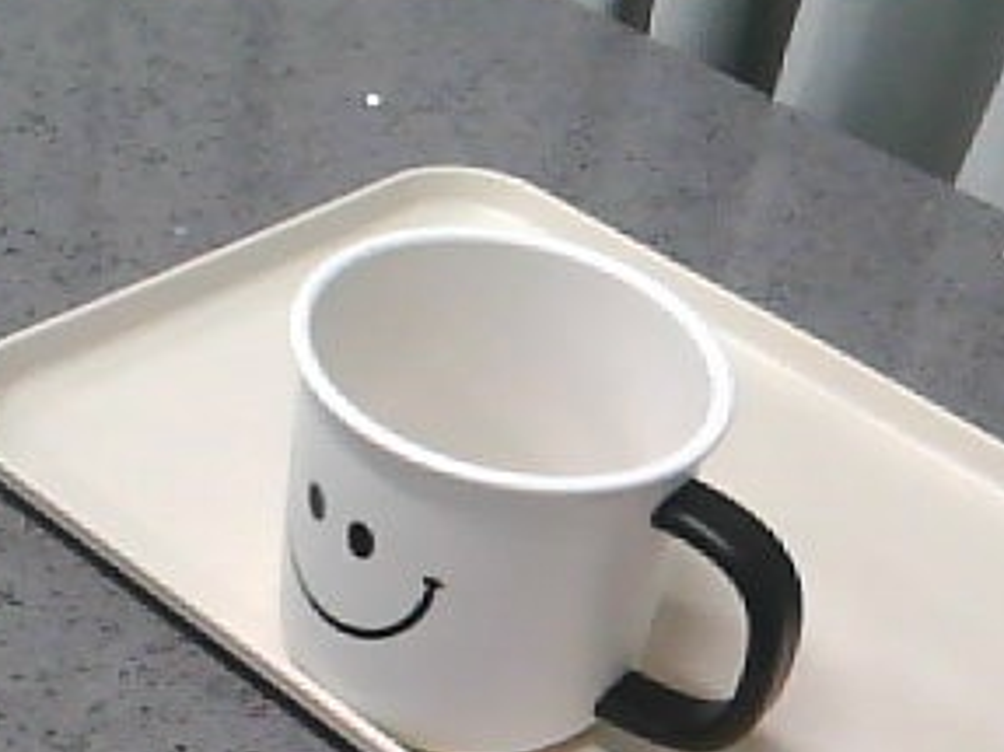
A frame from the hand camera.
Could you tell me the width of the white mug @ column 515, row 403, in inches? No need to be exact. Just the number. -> 3
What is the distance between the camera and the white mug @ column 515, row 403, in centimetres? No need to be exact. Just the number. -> 41
